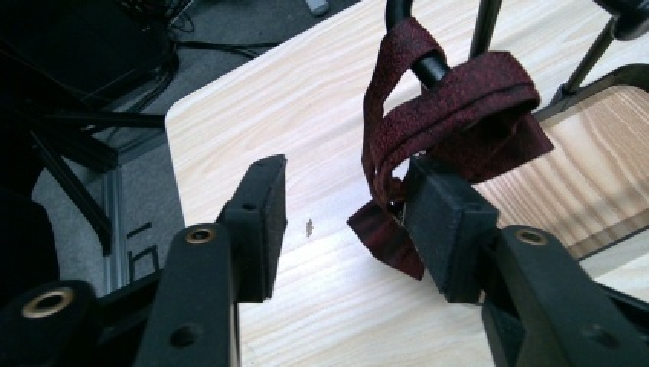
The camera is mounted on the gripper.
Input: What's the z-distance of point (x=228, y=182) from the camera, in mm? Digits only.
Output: 322
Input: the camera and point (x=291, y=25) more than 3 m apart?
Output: no
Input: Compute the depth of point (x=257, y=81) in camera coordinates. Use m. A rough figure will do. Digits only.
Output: 0.36
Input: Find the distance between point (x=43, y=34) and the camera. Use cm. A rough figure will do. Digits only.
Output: 100
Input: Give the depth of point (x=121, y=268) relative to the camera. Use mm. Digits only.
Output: 1042
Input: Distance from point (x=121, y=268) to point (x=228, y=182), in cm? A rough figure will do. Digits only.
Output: 94
